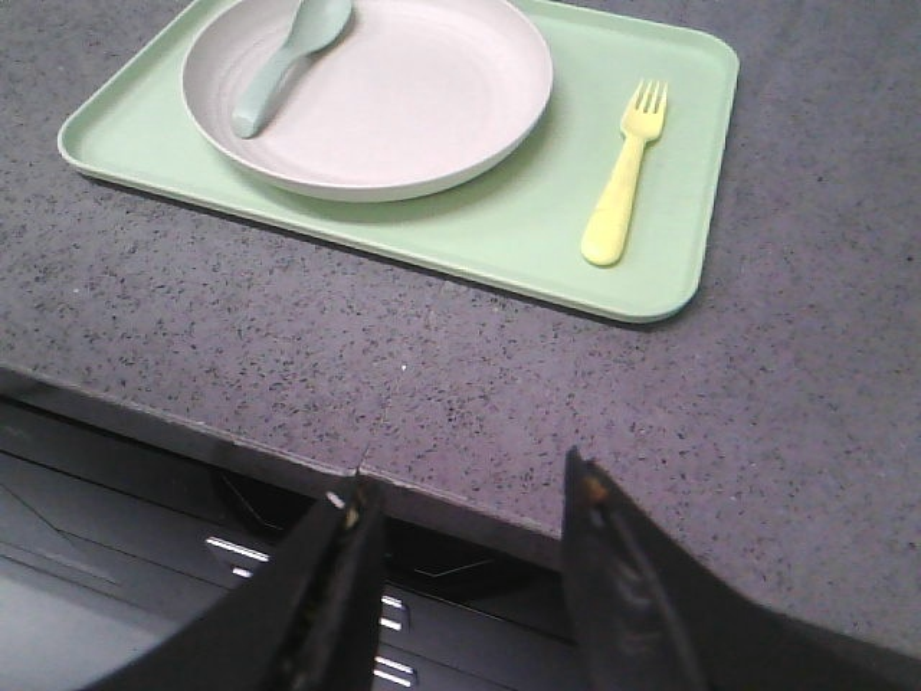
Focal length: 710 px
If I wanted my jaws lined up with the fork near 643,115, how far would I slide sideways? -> It's 11.4cm right.
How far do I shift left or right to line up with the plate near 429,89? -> 2.3cm left, more or less.
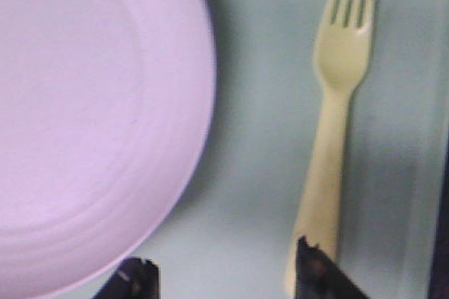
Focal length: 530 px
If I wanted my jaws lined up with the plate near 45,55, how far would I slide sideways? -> It's 8.7cm left.
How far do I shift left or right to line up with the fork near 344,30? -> 5.9cm right, more or less.
